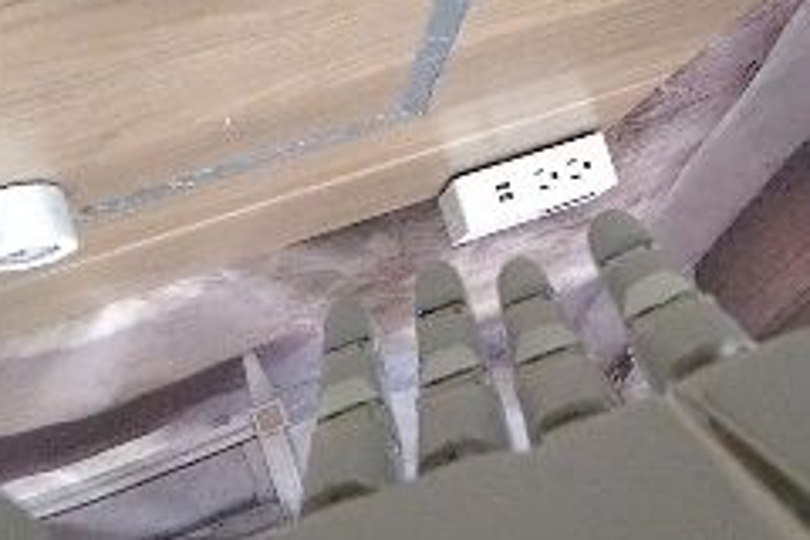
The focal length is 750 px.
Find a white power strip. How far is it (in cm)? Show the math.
Location: (521, 190)
Endpoints: (446, 215), (609, 160)
Size in the image = sqrt((609 - 446)**2 + (215 - 160)**2) = 172 px
True size ~ 14.4 cm
Distance from the camera = focal length * true size / size in the image = 750 * 14.4 / 172 = 62.8 cm
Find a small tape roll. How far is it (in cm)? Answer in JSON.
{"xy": [25, 241], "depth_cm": 31.8}
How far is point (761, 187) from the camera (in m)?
0.67
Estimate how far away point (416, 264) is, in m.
0.69
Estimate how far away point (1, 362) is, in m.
0.63
